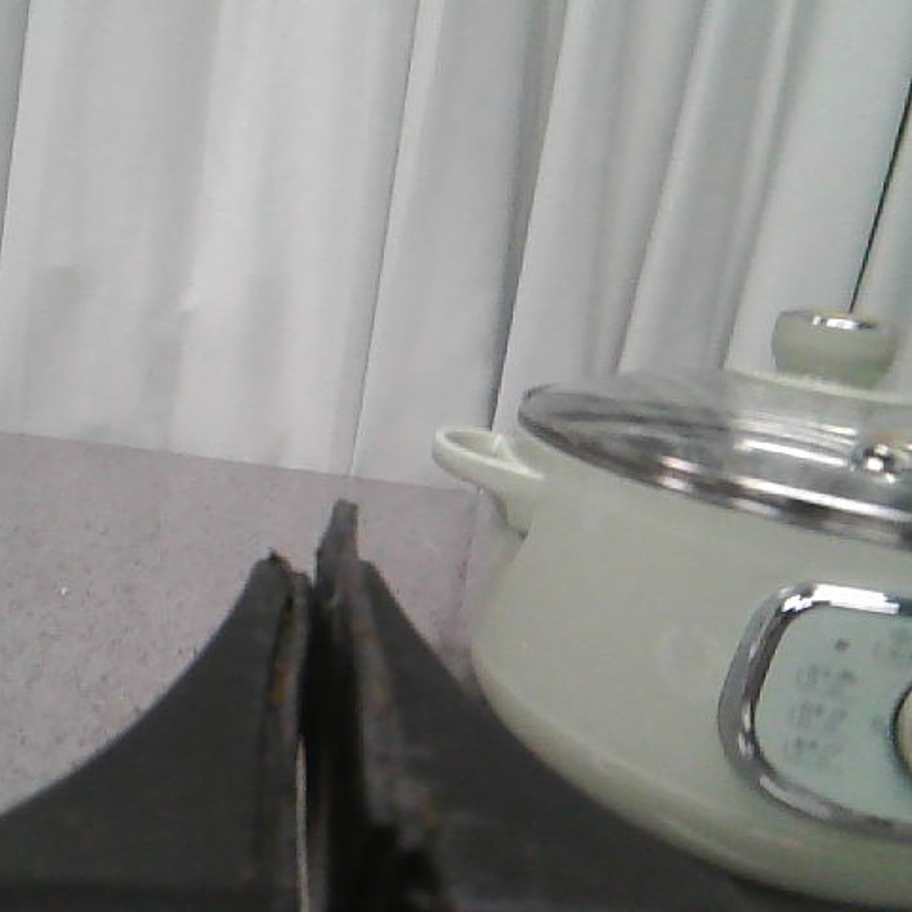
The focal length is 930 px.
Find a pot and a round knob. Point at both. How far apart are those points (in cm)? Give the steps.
Pot: at (700, 626), depth ≈ 30.7 cm
Round knob: at (848, 350), depth ≈ 36.9 cm
Difference across the image ≈ 12.5 cm
Depth difference = 36.9 - 30.7 = 6.2 cm
Distance = sqrt(difference across the image^2 + depth difference^2) = sqrt(12.5^2 + 6.2^2) = 14.0 cm
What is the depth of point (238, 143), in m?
0.750
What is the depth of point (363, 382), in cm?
79.4
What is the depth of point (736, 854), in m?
0.310
